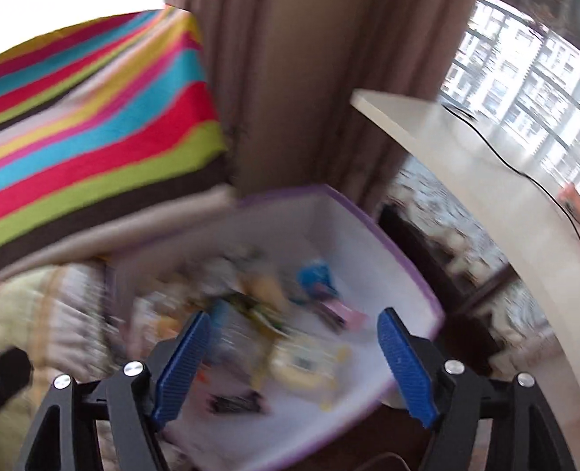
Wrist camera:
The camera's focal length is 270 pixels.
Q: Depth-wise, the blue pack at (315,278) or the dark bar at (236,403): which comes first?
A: the dark bar
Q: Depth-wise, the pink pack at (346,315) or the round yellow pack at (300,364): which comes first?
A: the round yellow pack
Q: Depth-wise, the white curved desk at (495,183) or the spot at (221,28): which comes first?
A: the white curved desk at (495,183)
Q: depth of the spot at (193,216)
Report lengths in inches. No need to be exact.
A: 10 in
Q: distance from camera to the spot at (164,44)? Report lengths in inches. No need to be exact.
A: 12 in
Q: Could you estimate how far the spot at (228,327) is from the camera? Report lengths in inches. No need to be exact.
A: 11 in
